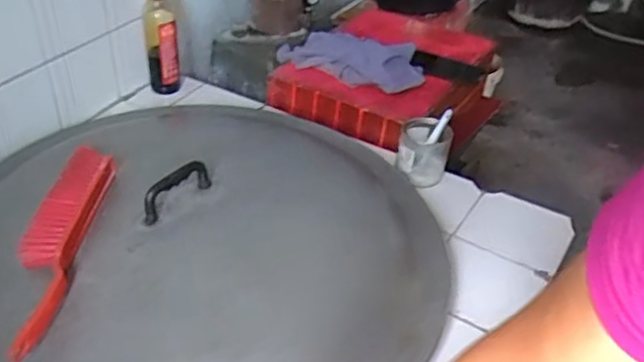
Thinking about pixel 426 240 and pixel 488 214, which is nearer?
pixel 426 240

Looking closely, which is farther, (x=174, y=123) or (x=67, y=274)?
(x=174, y=123)

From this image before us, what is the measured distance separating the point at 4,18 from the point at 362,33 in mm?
733

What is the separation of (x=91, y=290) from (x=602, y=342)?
0.561 metres

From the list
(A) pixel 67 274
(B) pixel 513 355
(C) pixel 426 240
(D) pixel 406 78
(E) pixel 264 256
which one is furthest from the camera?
(D) pixel 406 78

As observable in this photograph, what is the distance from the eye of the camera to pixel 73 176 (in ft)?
2.544

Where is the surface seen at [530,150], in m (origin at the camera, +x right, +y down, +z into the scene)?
(0.669, -0.092, 2.103)

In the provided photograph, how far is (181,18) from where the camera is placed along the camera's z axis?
120.8 cm

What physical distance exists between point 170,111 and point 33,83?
23.0 centimetres

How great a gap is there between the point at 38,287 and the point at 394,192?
529 mm

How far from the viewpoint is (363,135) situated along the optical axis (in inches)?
45.42

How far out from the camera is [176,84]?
123.0 centimetres

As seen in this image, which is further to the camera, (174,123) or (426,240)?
(174,123)

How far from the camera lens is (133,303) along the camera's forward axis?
0.671 meters

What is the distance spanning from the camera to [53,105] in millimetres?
1040

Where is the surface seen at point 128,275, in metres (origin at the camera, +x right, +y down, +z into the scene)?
(-0.229, 0.111, 0.700)

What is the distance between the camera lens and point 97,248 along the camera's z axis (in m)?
0.730

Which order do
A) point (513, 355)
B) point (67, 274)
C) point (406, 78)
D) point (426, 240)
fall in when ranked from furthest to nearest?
point (406, 78), point (426, 240), point (67, 274), point (513, 355)

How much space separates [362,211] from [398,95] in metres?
0.366

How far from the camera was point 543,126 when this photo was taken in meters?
2.250

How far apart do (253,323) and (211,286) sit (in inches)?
2.71

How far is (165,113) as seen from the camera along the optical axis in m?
1.069

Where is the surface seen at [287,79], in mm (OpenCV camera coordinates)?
(-69, -193, 1198)
